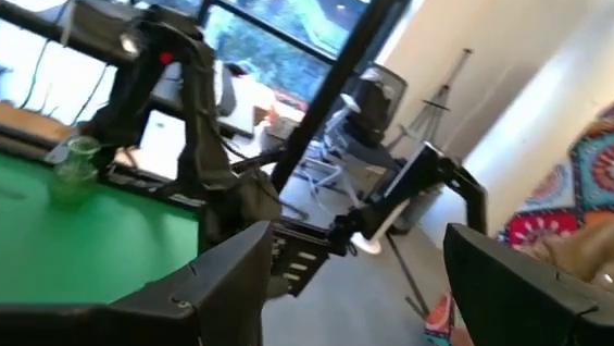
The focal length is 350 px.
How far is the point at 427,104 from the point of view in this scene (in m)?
3.461

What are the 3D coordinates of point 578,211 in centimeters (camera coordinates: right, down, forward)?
(122.4, 17.4, 153.0)

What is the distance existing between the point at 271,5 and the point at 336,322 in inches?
109.19

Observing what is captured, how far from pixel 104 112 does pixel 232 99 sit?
2.080ft

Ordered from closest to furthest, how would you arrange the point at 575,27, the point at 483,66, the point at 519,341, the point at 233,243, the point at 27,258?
the point at 519,341
the point at 233,243
the point at 27,258
the point at 575,27
the point at 483,66

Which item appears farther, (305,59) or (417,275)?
(305,59)

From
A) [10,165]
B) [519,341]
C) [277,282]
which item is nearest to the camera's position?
[519,341]

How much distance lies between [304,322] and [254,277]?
6.511 feet

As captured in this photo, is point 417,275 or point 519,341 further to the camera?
point 417,275

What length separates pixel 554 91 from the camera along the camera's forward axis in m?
2.756

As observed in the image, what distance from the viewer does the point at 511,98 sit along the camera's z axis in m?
3.382

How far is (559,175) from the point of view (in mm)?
1685

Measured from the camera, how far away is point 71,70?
96.4 centimetres

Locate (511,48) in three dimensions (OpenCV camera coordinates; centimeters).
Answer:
(188.7, -114.9, 318.1)

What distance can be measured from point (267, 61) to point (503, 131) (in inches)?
90.85

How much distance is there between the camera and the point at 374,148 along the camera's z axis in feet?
10.214

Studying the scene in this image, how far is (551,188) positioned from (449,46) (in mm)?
1948

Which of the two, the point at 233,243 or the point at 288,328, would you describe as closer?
the point at 233,243

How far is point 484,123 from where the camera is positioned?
350.6 cm

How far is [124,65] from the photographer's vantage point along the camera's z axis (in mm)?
978

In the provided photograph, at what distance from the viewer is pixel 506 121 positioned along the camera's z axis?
3079 millimetres

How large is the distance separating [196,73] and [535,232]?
1.837 metres

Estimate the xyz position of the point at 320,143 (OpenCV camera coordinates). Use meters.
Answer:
(0.127, -0.283, 3.355)
